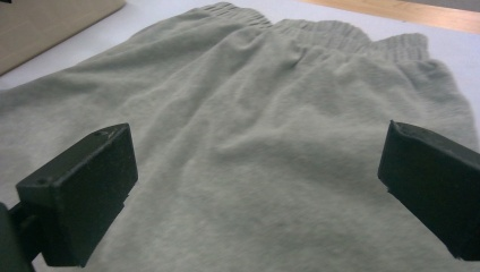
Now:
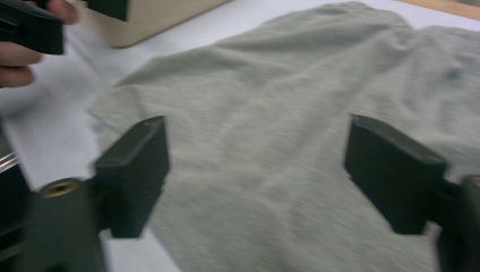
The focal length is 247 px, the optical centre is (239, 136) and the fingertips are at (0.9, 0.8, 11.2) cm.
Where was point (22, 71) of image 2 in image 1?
out of view
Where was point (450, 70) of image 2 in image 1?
[284, 64]
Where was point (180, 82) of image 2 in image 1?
[29, 114]
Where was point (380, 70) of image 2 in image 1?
[231, 72]
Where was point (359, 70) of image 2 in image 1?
[202, 76]
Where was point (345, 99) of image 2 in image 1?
[190, 107]
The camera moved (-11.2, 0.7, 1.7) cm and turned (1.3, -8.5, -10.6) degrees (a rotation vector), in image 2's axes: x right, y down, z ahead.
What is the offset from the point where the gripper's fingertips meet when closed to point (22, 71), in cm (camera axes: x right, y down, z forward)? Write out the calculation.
Same point in image 1: out of view, so can't triangulate
Depth ≈ 23.3 cm
Right of the camera ≈ -20.7 cm
Down from the camera ≈ -6.2 cm
Offset = (right, down, depth) - fingertips = (-20.7, -6.2, 23.3) - (0.9, 0.8, 11.2) = (-21.6, -7.0, 12.1) cm
Between the fingers? no
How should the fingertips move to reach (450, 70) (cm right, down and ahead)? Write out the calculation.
Same point in image 1: (284, 64)
Lens distortion: small
With the camera's turn undone = (284, 64) rotated by (-1.3, 8.5, 10.6) degrees = (335, 80)
Parallax in x = 335 - 450 = -115 px
Pixels from centre = 335 - 239 = 96 px
Depth = (focal length · move right - pixels from centre · move ahead) / parallax = (247 · (-11.2) - 96 · 1.7) / (-115) = (-2766.4 - 163.2) / (-115) = -2929.6 / (-115) = 25.5 cm
Right of the camera ≈ 22.1 cm
Down from the camera ≈ -6.9 cm
Offset = (right, down, depth) - fingertips = (22.1, -6.9, 25.5) - (0.9, 0.8, 11.2) = (21.2, -7.7, 14.3) cm
Between the fingers? no
